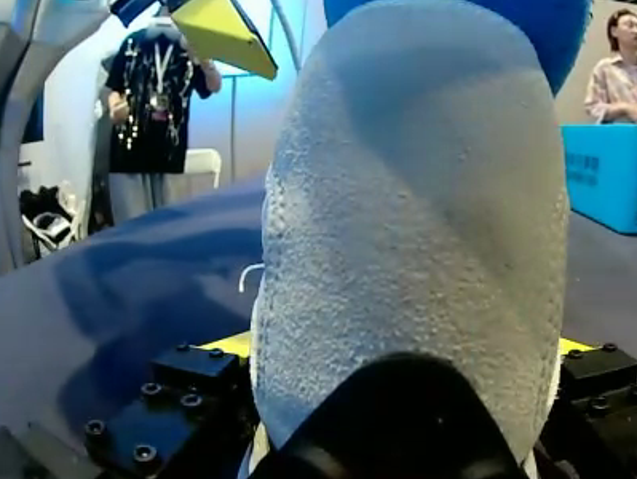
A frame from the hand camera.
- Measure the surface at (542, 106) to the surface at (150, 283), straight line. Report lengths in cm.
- That's roughly 25.6 centimeters.
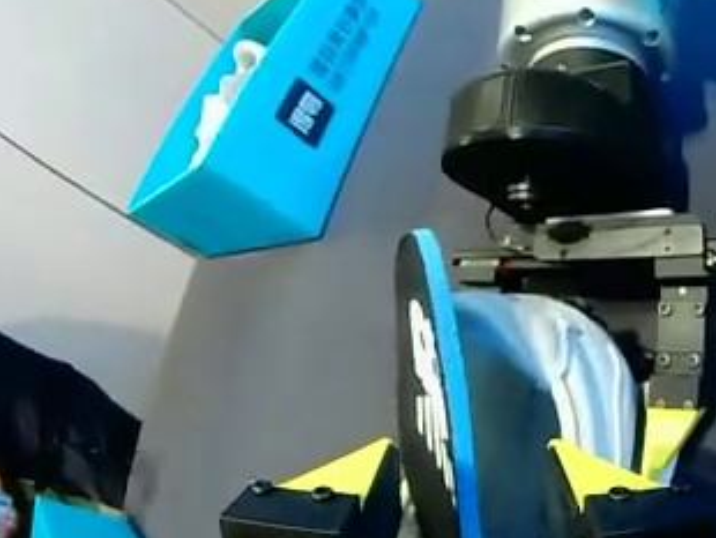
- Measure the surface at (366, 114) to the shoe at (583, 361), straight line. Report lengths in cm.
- That's roughly 42.6 centimeters.
